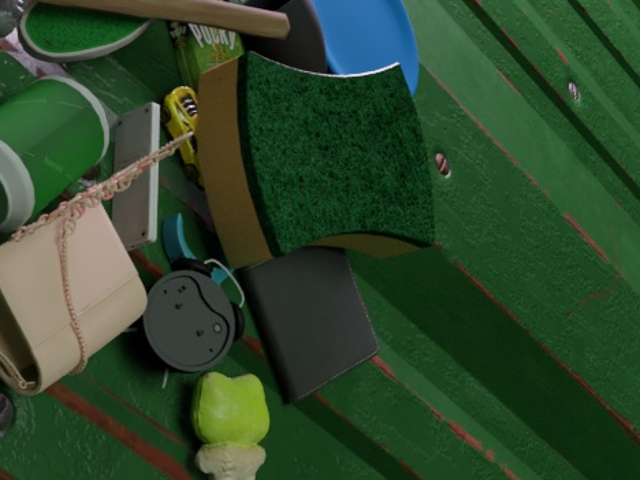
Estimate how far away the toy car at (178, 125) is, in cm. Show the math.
Edges: (187, 86), (190, 178)
Real span ~ 9.1 cm
Span in pixels = sqrt((190 - 187)**2 + (178 - 86)**2) = 92 px
Focal length ~ 1250 px
Depth = focal length * real span / span in pixels = 1250 * 9.1 / 92 = 123.6 cm
